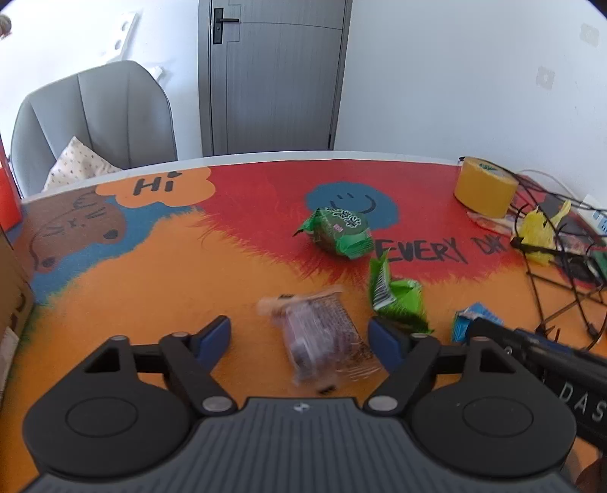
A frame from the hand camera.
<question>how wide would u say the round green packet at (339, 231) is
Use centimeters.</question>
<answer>Around 3.3cm</answer>
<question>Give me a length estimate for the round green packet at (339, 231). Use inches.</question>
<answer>Around 2.1in</answer>
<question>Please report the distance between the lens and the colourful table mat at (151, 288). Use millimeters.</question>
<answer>Around 179mm</answer>
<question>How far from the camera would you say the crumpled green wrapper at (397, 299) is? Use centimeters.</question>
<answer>Around 14.7cm</answer>
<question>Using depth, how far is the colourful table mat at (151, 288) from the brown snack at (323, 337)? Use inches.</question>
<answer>Around 5.0in</answer>
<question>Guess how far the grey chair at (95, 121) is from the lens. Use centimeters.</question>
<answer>Around 55.0cm</answer>
